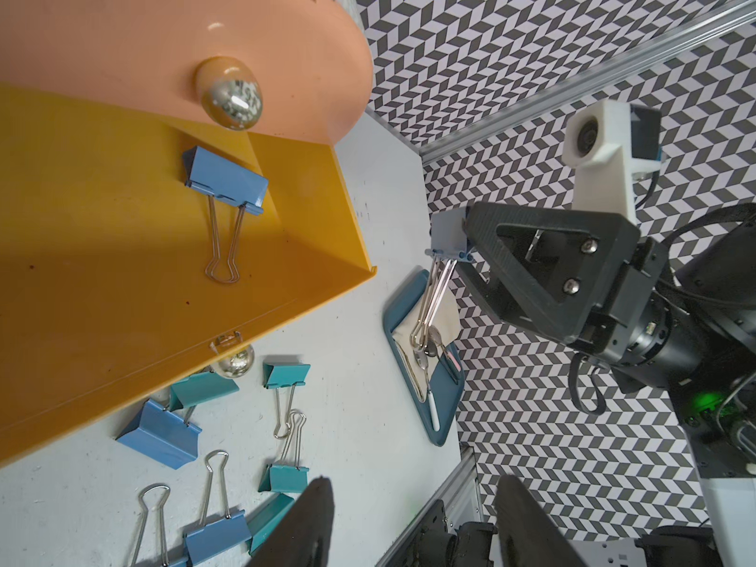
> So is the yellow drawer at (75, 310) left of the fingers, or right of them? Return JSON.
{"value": "left"}
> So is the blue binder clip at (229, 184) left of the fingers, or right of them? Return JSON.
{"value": "left"}
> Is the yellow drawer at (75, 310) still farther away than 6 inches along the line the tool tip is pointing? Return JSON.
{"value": false}
